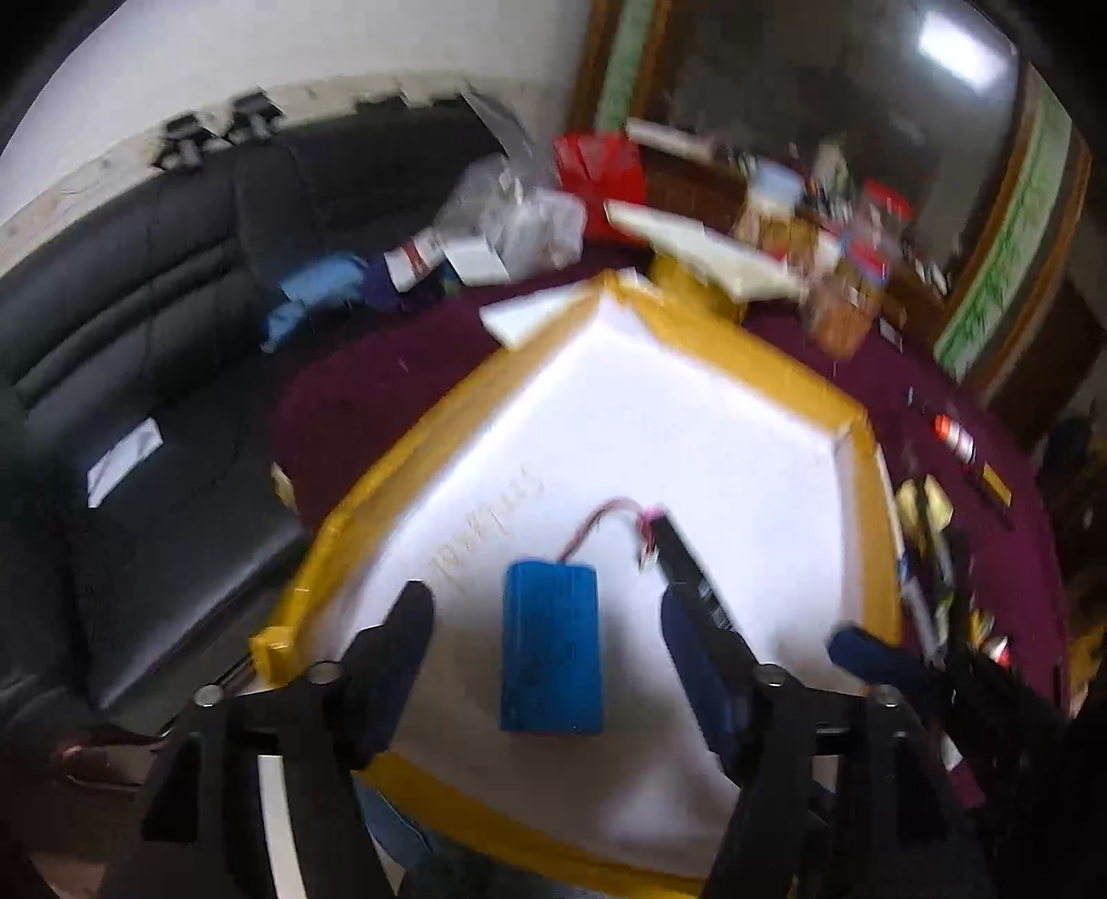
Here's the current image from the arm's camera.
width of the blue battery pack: 3.5cm
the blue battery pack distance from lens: 13.9cm
